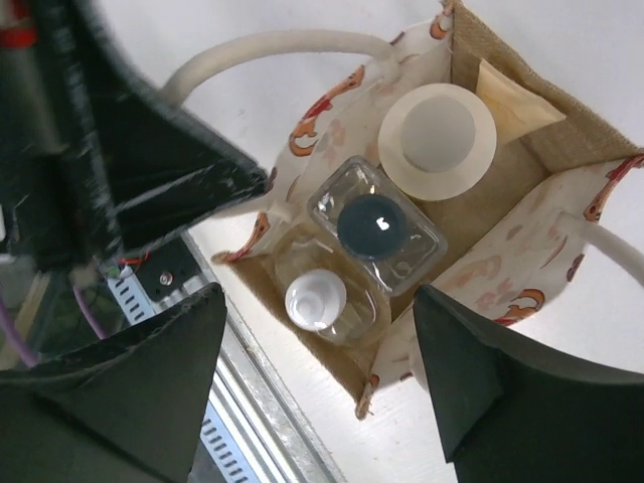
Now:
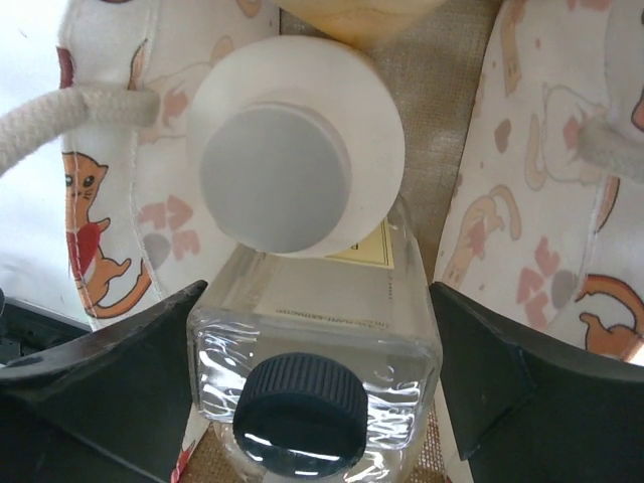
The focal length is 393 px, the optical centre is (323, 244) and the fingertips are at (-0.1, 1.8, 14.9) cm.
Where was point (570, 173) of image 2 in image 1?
[542, 246]
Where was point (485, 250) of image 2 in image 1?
[465, 284]
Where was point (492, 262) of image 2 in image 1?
[467, 289]
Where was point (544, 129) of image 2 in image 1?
[540, 228]
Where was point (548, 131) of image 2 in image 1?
[541, 229]
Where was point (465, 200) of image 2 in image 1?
[467, 261]
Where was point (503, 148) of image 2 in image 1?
[510, 238]
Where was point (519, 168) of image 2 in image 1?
[513, 247]
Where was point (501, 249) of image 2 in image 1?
[477, 283]
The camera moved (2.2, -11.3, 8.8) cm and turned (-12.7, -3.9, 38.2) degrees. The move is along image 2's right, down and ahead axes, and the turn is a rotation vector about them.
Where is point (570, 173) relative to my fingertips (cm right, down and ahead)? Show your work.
In image 1: (542, 246)
Lens distortion: small
With the camera's turn undone = (542, 246) rotated by (12.7, 3.9, -38.2) degrees = (511, 0)
Disparity in y = 0 − 173 = -173 px
Pixels from centre = 0 − 244 = -244 px
Depth = (focal length × move down − pixels from centre × move ahead) / disparity = (393 × (-11.3) − (-244) × 8.8) / (-173) = (-4440.9 − (-2147.2)) / (-173) = -2293.7 / (-173) = 13.3 cm
Right of the camera = (x − centre x) × depth / focal length = (570 − 323) × 13.3 / 393 = 8.4 cm
Down from the camera = (y − centre y) × depth / focal length = (173 − 244) × 13.3 / 393 = -2.4 cm
From the fingertips = (right, down, depth) − fingertips = (8.4, -2.4, 13.3) − (-0.1, 1.8, 14.9) = (8.5, -4.2, -1.6) cm
Would the fingertips close on that exact spot? no
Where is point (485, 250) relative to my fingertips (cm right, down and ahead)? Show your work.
In image 1: (465, 284)
Lens distortion: small
With the camera's turn undone = (465, 284) rotated by (12.7, 3.9, -38.2) degrees = (464, 91)
Disparity in y = 91 − 250 = -159 px
Pixels from centre = 91 − 244 = -153 px
Depth = (focal length × move down − pixels from centre × move ahead) / disparity = (393 × (-11.3) − (-153) × 8.8) / (-159) = (-4440.9 − (-1346.4)) / (-159) = -3094.5 / (-159) = 19.5 cm
Right of the camera = (x − centre x) × depth / focal length = (485 − 323) × 19.5 / 393 = 8.0 cm
Down from the camera = (y − centre y) × depth / focal length = (250 − 244) × 19.5 / 393 = 0.3 cm
From the fingertips = (right, down, depth) − fingertips = (8.0, 0.3, 19.5) − (-0.1, 1.8, 14.9) = (8.1, -1.5, 4.6) cm
Would the fingertips close on that exact spot? no
